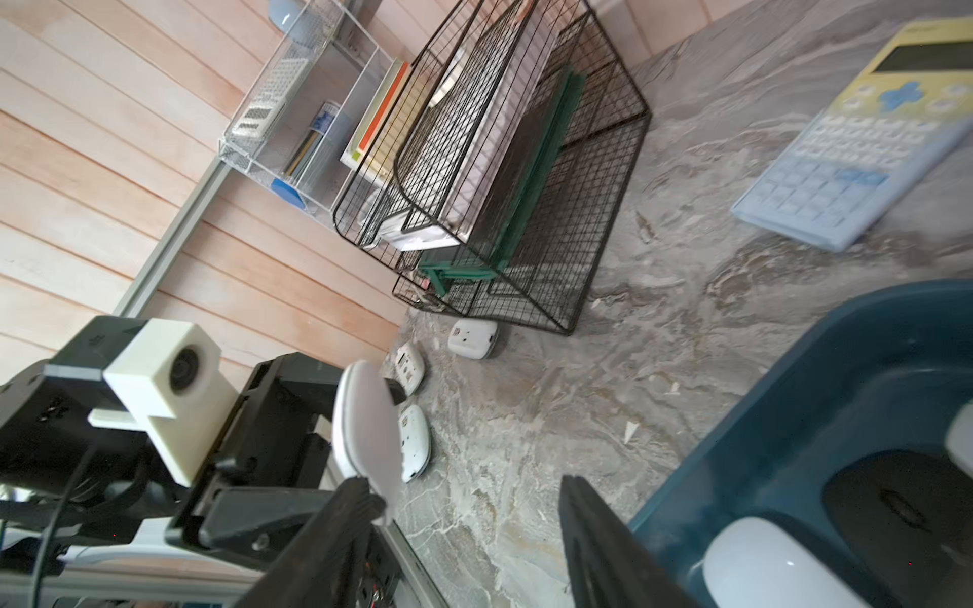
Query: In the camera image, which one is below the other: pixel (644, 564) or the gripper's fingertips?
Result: Pixel (644, 564).
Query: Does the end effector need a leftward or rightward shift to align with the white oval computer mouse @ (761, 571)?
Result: Right.
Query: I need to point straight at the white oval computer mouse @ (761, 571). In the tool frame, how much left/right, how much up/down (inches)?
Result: 6.2 inches right / 4.6 inches down.
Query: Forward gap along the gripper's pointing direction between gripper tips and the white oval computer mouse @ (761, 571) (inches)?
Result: 1.6 inches.
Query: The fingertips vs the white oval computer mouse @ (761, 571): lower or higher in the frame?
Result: Higher.
